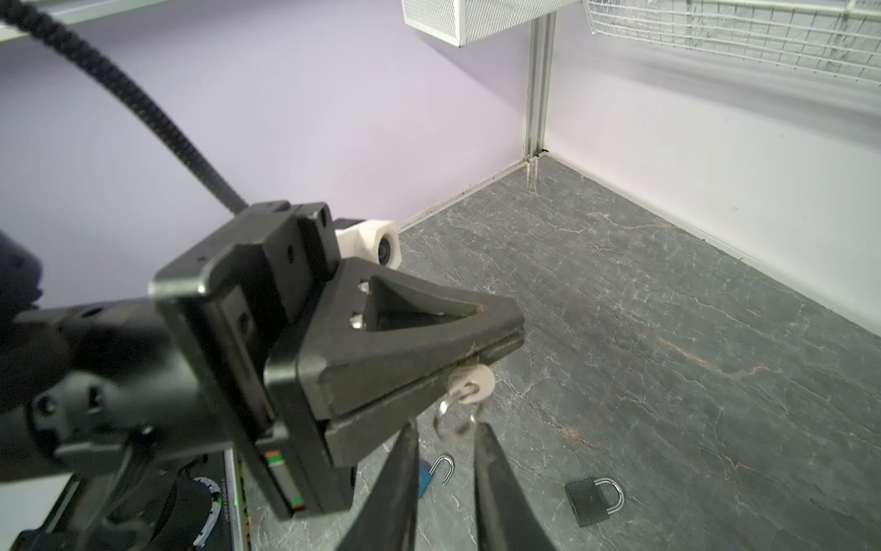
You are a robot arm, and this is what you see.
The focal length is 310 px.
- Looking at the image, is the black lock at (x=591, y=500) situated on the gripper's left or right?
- Right.
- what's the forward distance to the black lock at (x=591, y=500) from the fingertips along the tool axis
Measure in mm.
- 106mm.
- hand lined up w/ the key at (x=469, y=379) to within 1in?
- Yes.
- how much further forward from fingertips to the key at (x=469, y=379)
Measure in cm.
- 1.7cm.
